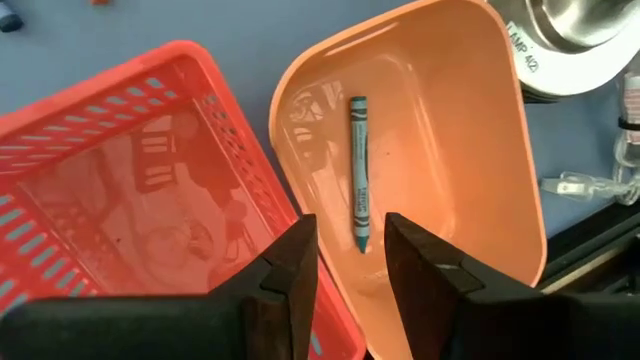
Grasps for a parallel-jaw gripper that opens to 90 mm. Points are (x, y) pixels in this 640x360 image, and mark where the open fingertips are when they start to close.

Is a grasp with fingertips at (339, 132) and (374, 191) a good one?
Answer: No

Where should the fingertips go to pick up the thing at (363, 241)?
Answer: [[332, 182], [382, 176]]

